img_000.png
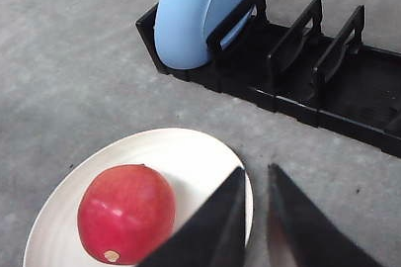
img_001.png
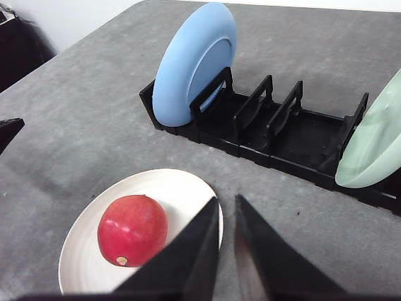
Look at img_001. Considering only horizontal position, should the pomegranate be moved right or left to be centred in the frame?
right
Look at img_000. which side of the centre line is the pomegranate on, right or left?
left
